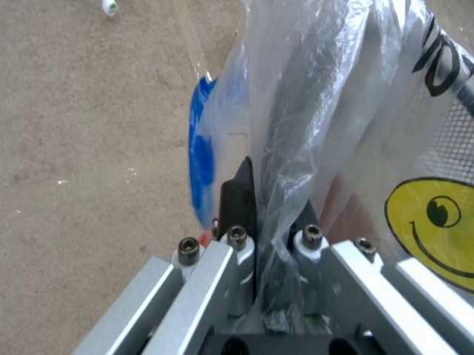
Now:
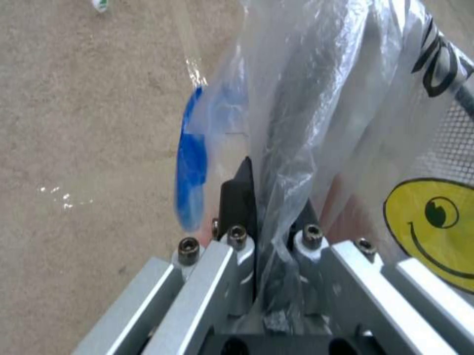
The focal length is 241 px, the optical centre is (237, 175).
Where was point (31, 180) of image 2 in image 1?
[58, 171]
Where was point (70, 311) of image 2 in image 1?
[99, 285]
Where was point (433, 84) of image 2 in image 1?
moved
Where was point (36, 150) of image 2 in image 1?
[60, 144]
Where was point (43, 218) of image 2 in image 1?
[71, 204]
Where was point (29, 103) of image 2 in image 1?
[51, 103]
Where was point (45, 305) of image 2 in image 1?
[77, 281]
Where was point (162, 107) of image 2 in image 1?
[171, 101]
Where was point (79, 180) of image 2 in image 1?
[100, 170]
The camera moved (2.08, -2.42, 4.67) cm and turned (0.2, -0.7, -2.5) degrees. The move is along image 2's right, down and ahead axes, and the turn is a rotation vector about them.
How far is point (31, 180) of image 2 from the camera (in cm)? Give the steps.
Match in image 1: (58, 171)
Lens distortion: small
Without the rotation = (58, 171) rotated by (-0.2, 0.7, 2.5) degrees = (63, 164)
Parallax in x = 63 − 31 = 32 px
Pixels from centre = 63 − 237 = -174 px
Depth = (focal length × move right − pixels from centre × move ahead) / parallax = (241 × 2.08 − (-174) × 4.67) / 32 = (501.28 − (-812.58)) / 32 = 1313.86 / 32 = 41.1 cm
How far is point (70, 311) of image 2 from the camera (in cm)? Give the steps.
Match in image 1: (99, 285)
Lens distortion: small, but non-square pixels can throw off triangulation
Estimated depth ≈ 37.1 cm
